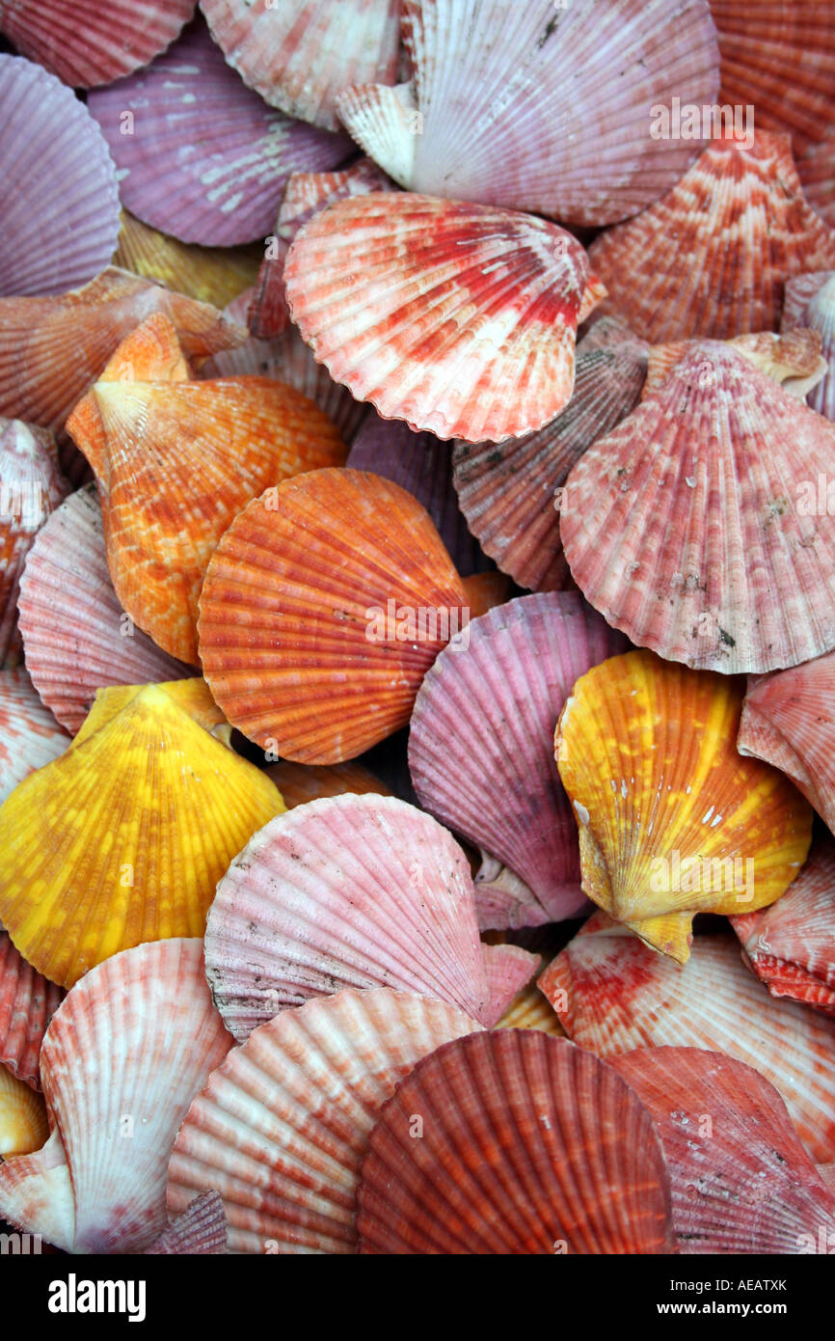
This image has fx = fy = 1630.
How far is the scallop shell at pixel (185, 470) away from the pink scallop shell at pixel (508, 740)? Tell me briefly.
Looks like 7.7 centimeters.
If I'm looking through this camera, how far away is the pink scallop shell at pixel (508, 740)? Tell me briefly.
Roughly 29.0 centimeters.
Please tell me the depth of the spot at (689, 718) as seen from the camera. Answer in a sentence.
That's 28.4 centimeters.
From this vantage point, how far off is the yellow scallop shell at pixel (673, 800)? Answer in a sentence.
I'd say 27.8 centimeters.
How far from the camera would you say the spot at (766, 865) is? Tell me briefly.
Maybe 28.1 centimeters.
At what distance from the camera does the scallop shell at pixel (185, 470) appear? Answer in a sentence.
It's roughly 29.7 centimeters from the lens.
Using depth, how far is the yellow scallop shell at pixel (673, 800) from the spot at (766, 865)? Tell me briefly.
Estimated: 2.0 centimeters.
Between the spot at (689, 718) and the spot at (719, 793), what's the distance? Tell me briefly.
Straight line: 1.4 centimeters.
